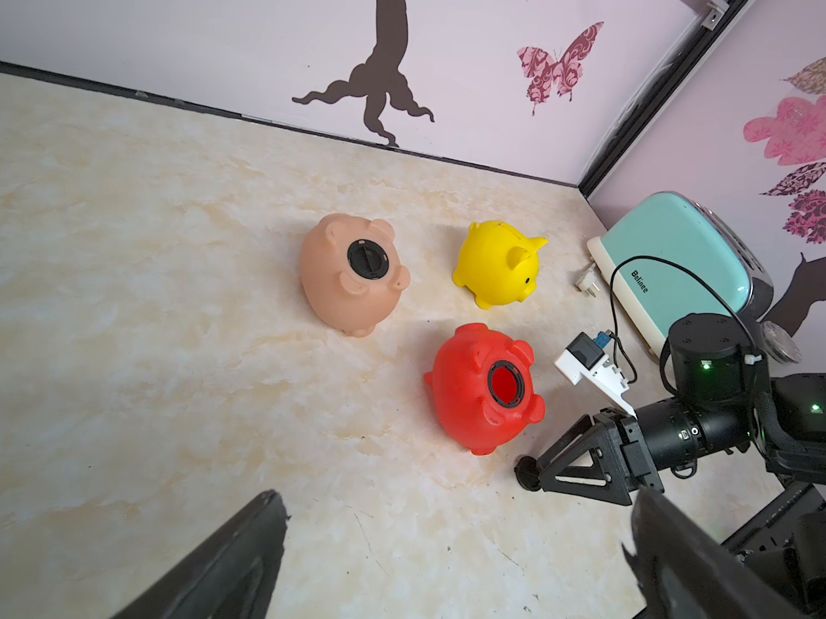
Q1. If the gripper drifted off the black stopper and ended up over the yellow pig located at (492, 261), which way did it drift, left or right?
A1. right

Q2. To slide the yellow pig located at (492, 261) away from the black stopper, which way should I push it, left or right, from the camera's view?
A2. right

